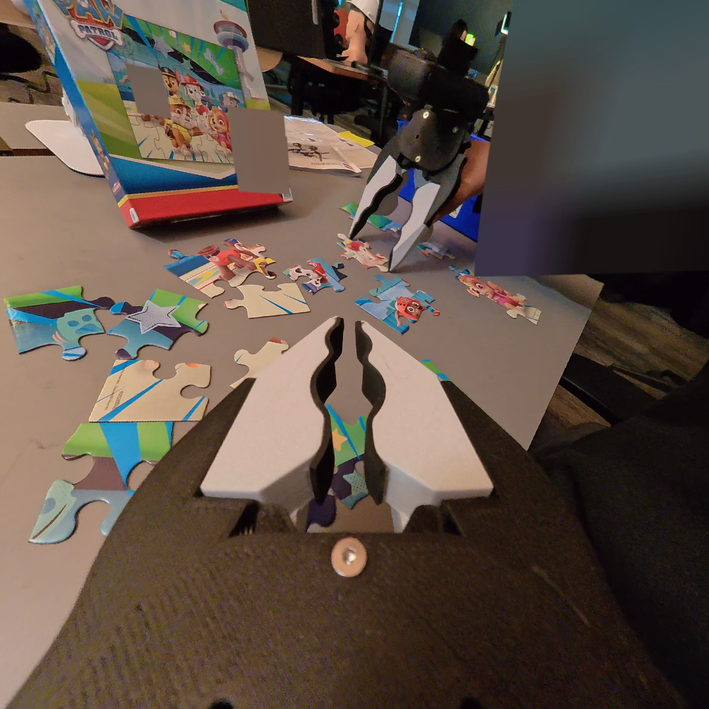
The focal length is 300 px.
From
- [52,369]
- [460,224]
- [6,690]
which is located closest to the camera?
[6,690]

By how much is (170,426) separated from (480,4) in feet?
21.178

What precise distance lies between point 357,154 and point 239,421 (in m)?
0.752

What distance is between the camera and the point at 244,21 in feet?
1.008

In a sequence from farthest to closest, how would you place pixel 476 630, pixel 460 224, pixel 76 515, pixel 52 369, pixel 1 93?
1. pixel 1 93
2. pixel 460 224
3. pixel 52 369
4. pixel 76 515
5. pixel 476 630

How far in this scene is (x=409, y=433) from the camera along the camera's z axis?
78 mm

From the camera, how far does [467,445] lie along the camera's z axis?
74 mm

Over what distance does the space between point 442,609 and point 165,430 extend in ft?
0.600

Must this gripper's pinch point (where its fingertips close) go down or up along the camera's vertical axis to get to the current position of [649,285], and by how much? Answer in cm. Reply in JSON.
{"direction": "up", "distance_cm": 6.2}

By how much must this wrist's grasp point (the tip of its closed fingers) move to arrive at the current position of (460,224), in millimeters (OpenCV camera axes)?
(180, -206, 352)

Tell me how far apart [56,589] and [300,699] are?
0.157 m

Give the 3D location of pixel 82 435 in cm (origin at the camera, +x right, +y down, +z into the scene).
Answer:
(-15.1, 4.5, 16.4)

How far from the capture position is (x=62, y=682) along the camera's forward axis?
0.134 feet

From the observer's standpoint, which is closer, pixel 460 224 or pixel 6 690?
pixel 6 690

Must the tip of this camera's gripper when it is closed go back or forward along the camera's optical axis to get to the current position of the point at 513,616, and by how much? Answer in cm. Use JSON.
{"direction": "back", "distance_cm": 10.9}

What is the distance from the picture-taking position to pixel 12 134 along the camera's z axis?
35.7cm

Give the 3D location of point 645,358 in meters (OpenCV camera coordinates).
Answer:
(1.817, 0.027, 1.859)

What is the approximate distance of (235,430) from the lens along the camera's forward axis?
3.07 inches

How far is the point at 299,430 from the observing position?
3.09 inches

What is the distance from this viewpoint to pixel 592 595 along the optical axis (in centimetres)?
4.9

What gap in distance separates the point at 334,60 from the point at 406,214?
2.514 meters

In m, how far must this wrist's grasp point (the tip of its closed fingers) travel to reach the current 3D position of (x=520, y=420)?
0.191

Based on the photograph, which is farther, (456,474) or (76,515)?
(76,515)

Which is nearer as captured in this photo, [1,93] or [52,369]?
[52,369]

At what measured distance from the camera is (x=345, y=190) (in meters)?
0.510

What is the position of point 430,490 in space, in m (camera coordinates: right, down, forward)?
(0.016, 0.029, 0.065)

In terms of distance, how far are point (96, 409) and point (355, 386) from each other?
164mm
